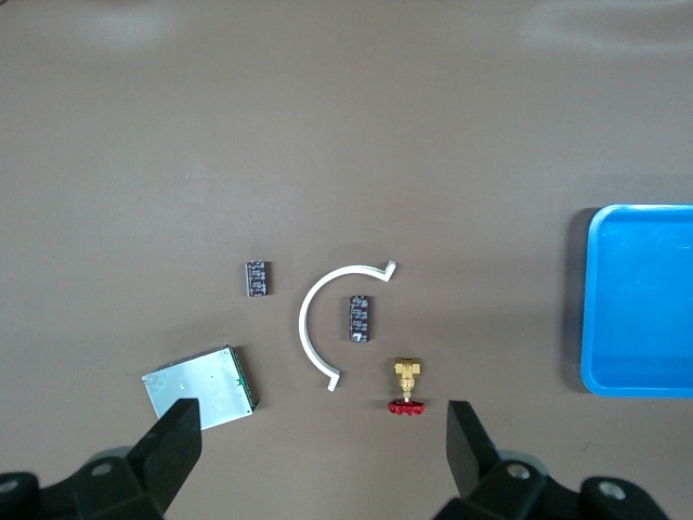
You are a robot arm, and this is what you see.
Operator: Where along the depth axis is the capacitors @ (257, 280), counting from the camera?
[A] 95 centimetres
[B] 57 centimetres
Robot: [B] 57 centimetres
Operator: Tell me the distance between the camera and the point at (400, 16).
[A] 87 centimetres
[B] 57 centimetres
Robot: [B] 57 centimetres
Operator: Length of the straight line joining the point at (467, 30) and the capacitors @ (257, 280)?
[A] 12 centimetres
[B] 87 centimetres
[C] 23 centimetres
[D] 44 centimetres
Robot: [D] 44 centimetres
